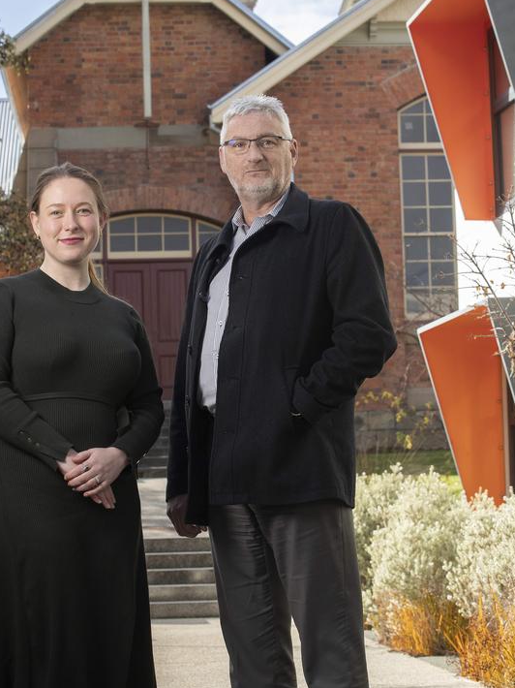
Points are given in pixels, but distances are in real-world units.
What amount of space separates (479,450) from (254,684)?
6.30 meters

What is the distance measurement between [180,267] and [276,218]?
14.6 meters

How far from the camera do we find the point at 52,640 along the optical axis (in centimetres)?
336

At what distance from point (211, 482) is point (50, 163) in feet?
48.5

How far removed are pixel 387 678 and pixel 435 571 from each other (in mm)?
1222

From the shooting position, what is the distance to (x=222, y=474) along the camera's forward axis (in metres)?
3.53

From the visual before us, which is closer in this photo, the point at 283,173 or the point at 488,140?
the point at 283,173

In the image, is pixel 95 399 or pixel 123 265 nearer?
pixel 95 399

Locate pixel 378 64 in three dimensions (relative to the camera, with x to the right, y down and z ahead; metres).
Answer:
(1.82, -4.19, 17.28)

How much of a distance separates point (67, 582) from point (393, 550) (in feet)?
15.2

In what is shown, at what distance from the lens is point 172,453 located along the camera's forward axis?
3843 millimetres

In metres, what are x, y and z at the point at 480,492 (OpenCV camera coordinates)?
(1.54, 1.02, 7.98)

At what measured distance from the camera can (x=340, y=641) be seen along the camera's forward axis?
3422mm

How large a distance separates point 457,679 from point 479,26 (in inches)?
211

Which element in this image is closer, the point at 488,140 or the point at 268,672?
the point at 268,672

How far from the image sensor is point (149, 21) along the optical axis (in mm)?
18154

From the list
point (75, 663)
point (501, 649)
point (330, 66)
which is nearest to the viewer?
point (75, 663)

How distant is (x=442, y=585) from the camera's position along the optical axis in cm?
747

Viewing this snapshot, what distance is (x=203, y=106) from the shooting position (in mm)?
18154

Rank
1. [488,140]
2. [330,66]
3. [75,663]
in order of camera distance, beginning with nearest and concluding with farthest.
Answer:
1. [75,663]
2. [488,140]
3. [330,66]

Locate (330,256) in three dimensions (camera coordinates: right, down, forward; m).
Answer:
(0.22, -0.27, 3.55)

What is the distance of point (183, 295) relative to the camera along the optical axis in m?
18.1

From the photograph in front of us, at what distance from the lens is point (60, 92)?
59.0 ft
